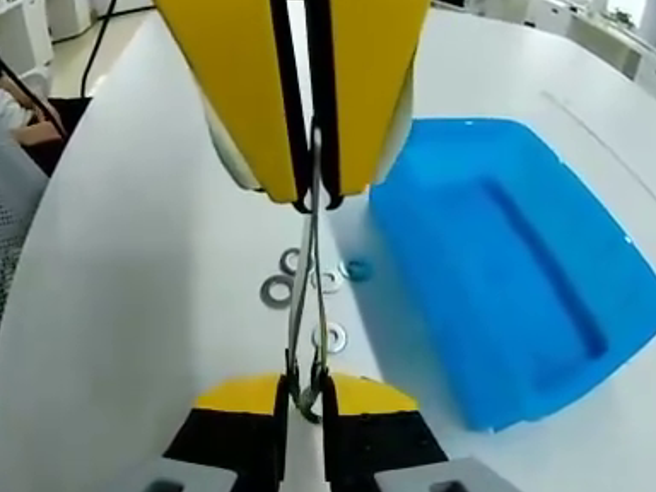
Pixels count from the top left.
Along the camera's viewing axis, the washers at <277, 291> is 179 millimetres out.
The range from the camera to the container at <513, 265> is 199 millimetres.
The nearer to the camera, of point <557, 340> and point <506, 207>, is point <557, 340>.
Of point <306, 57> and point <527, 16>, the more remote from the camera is point <527, 16>.
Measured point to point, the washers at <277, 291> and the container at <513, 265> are 139 millimetres apart.
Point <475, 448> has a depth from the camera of 131 millimetres.
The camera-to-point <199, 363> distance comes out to 149 millimetres.
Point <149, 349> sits 150 millimetres from the camera.
